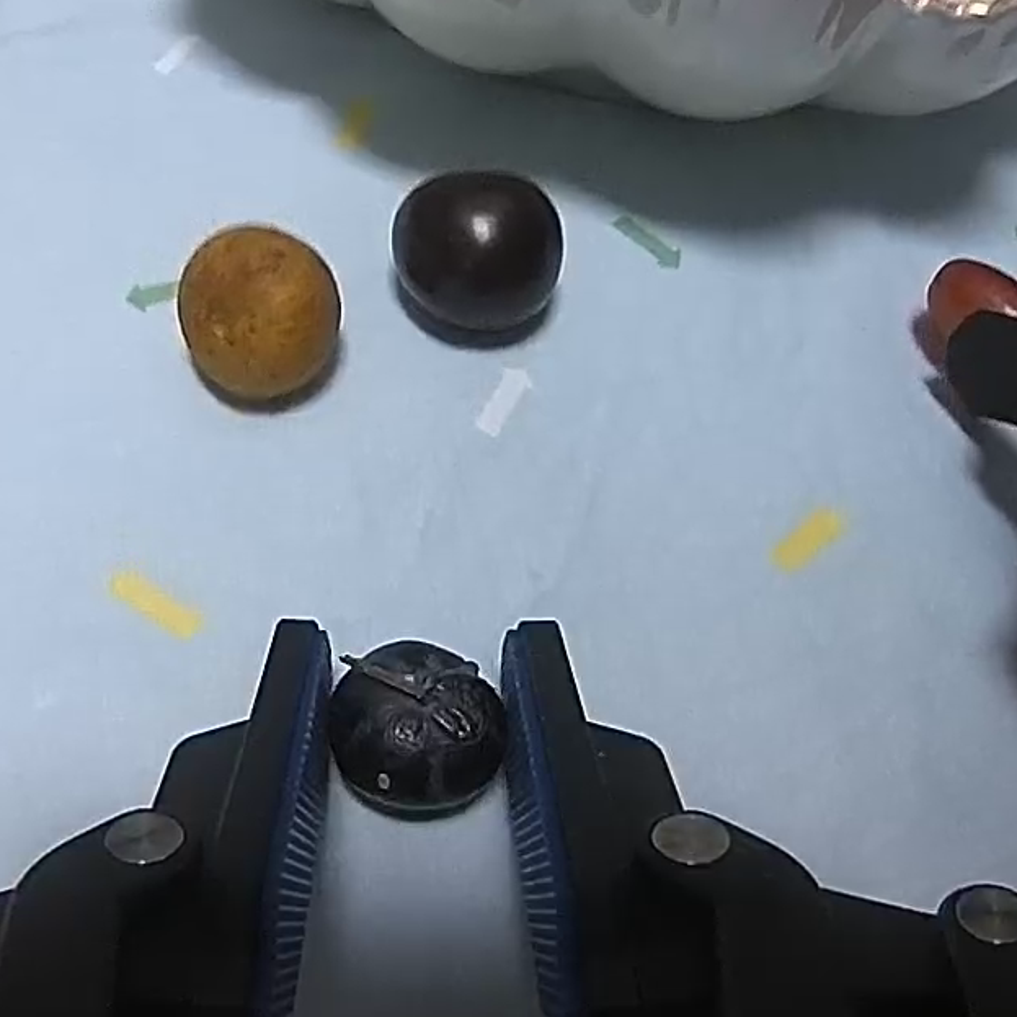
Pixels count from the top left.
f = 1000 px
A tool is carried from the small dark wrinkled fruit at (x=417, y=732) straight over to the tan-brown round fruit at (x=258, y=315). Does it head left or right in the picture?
left
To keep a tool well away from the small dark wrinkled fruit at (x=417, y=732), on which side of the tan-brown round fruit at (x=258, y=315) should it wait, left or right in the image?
left
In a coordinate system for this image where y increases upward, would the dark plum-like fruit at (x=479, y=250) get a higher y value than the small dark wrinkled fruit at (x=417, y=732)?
yes
